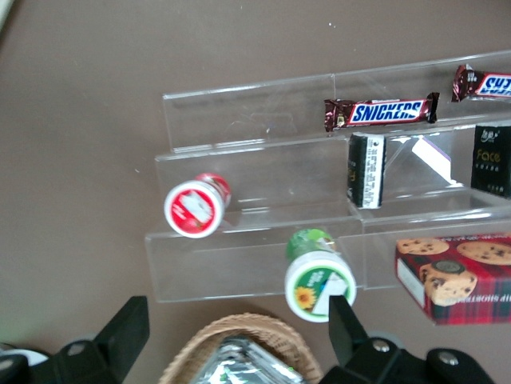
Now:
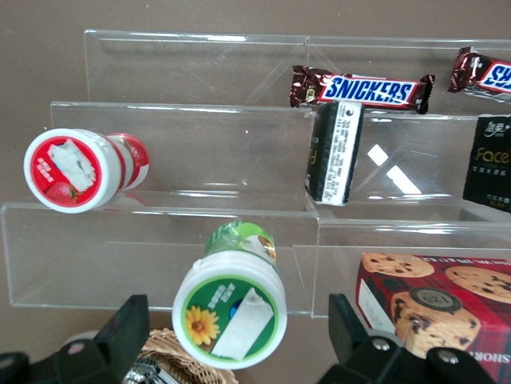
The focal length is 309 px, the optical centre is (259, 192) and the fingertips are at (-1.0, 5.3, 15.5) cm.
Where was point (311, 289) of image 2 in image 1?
[362, 268]
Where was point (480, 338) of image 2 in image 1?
[477, 287]
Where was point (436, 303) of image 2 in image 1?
[448, 269]
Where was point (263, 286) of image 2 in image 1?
[339, 270]
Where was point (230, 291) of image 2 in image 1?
[320, 275]
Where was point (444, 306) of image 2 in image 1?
[453, 270]
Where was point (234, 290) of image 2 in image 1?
[322, 274]
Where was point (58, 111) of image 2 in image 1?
[161, 164]
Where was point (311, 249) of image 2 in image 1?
[359, 241]
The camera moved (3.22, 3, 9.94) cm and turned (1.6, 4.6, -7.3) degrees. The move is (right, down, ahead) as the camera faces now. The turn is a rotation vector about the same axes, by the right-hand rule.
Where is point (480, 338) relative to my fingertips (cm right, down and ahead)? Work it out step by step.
Same point in image 1: (477, 287)
Lens distortion: small
With the camera's turn undone = (477, 287) rotated by (-1.6, -4.6, 7.3) degrees = (430, 316)
Parallax in x = 430 - 480 = -50 px
Pixels from centre = 430 - 259 = 171 px
Depth = (focal length * move right - pixels from centre * move ahead) / parallax = (309 * 3.22 - 171 * 9.94) / (-50) = (994.98 - 1699.74) / (-50) = -704.76 / (-50) = 14.1 cm
Right of the camera = (x - centre x) * depth / focal length = (480 - 259) * 14.1 / 309 = 10.1 cm
Down from the camera = (y - centre y) * depth / focal length = (338 - 192) * 14.1 / 309 = 6.7 cm
Offset = (right, down, depth) - fingertips = (10.1, 6.7, 14.1) - (-1.0, 5.3, 15.5) = (11.1, 1.4, -1.4) cm
Between the fingers? no
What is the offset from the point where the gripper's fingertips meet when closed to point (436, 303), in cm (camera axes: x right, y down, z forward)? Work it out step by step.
Same point in image 1: (448, 269)
Lens distortion: small
With the camera's turn undone = (448, 269) rotated by (-1.6, -4.6, 7.3) degrees = (406, 296)
Parallax in x = 406 - 436 = -30 px
Pixels from centre = 406 - 259 = 147 px
Depth = (focal length * move right - pixels from centre * move ahead) / parallax = (309 * 3.22 - 147 * 9.94) / (-30) = (994.98 - 1461.18) / (-30) = -466.2 / (-30) = 15.5 cm
Right of the camera = (x - centre x) * depth / focal length = (436 - 259) * 15.5 / 309 = 8.9 cm
Down from the camera = (y - centre y) * depth / focal length = (303 - 192) * 15.5 / 309 = 5.6 cm
Offset = (right, down, depth) - fingertips = (8.9, 5.6, 15.5) - (-1.0, 5.3, 15.5) = (9.9, 0.3, 0.0) cm
Between the fingers? no
